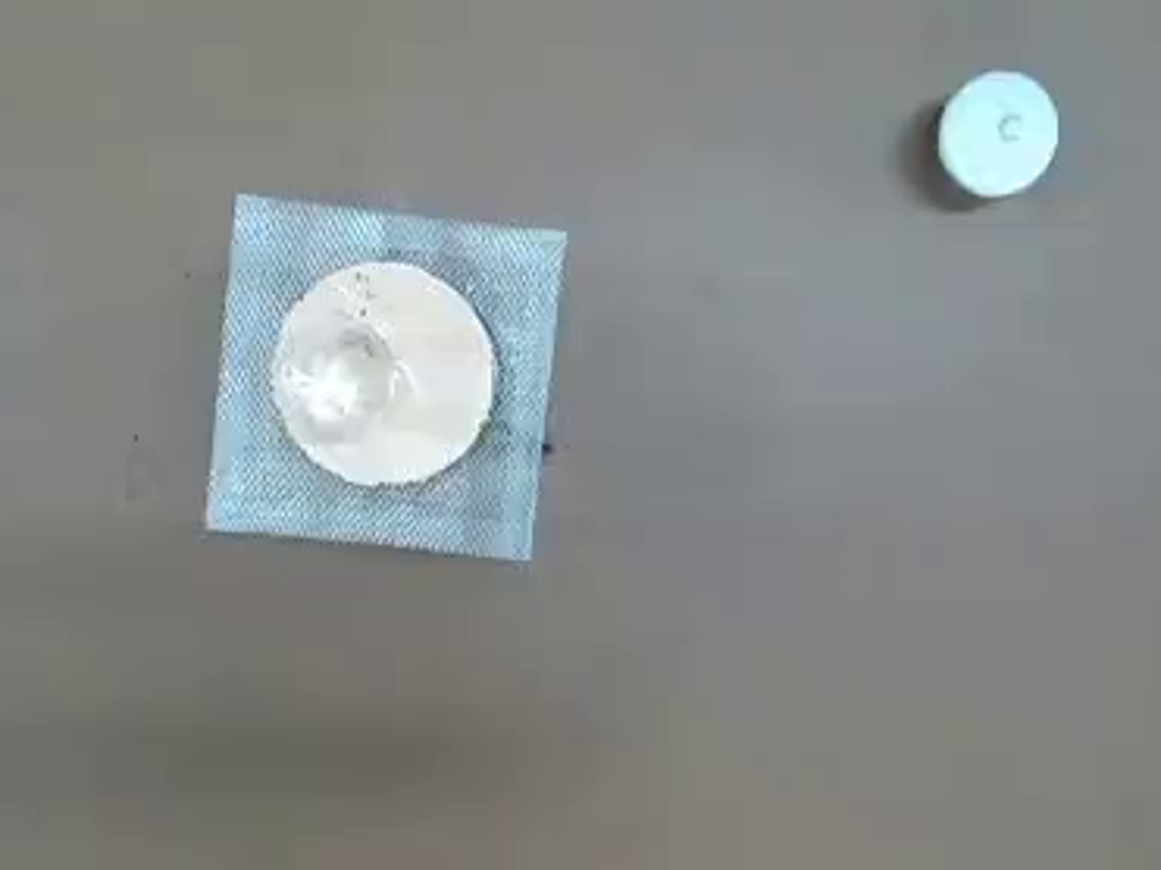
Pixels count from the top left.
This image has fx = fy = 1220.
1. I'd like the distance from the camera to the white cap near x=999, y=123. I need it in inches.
20.6 inches
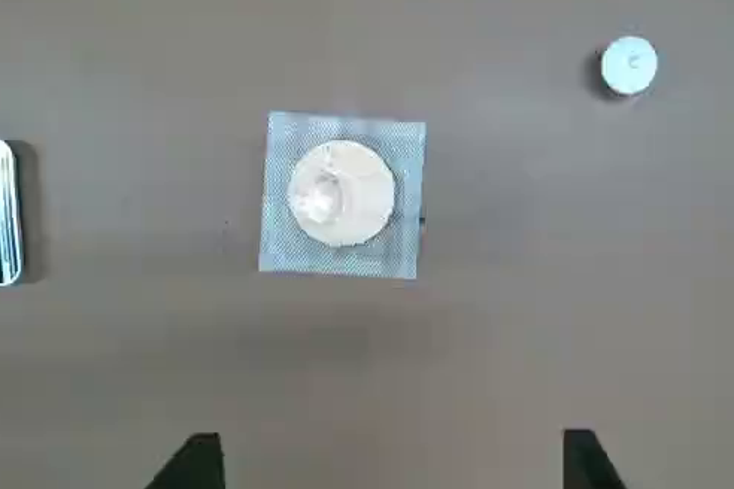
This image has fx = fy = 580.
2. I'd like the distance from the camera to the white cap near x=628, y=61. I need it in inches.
20.9 inches
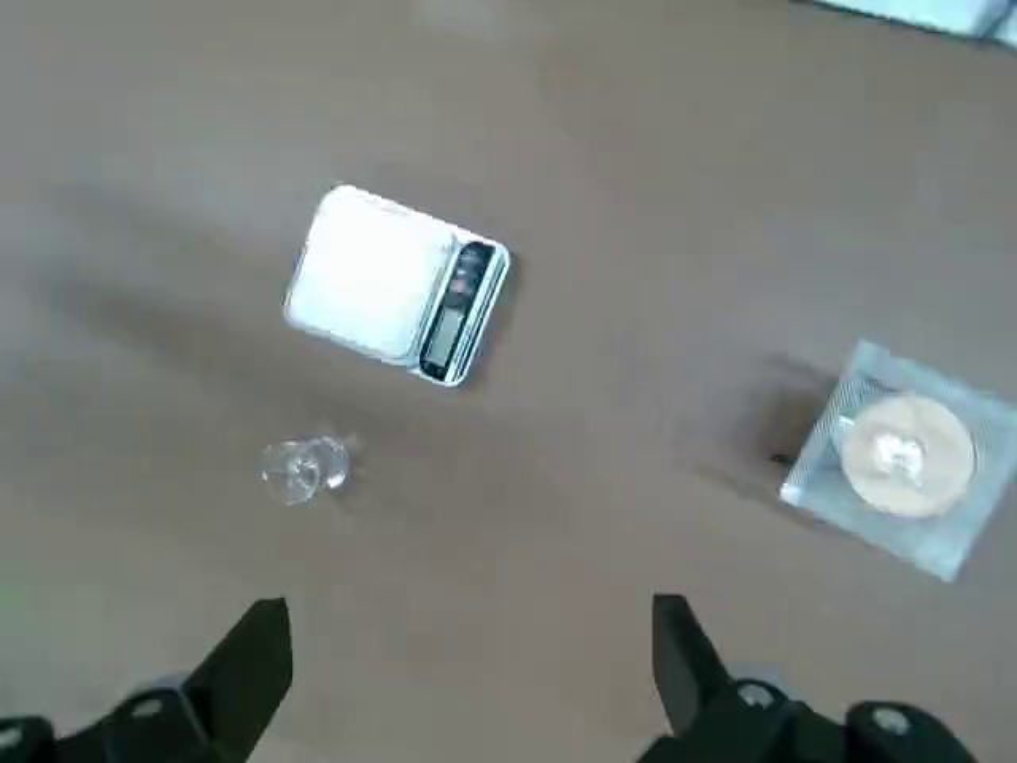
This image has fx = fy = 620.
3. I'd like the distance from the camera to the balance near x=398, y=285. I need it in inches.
23.4 inches
